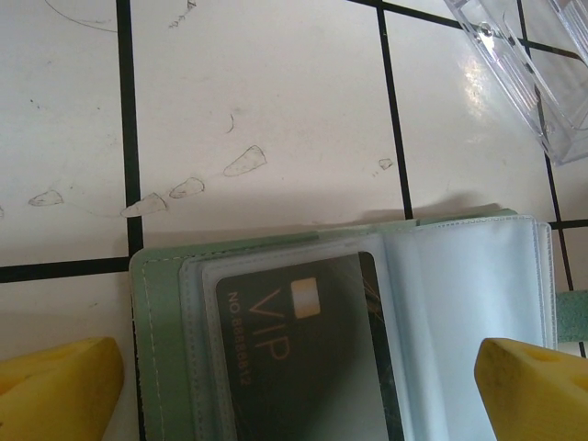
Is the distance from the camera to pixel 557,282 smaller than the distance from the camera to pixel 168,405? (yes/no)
No.
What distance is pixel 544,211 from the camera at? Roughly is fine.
18 centimetres.
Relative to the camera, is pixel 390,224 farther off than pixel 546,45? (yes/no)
No.
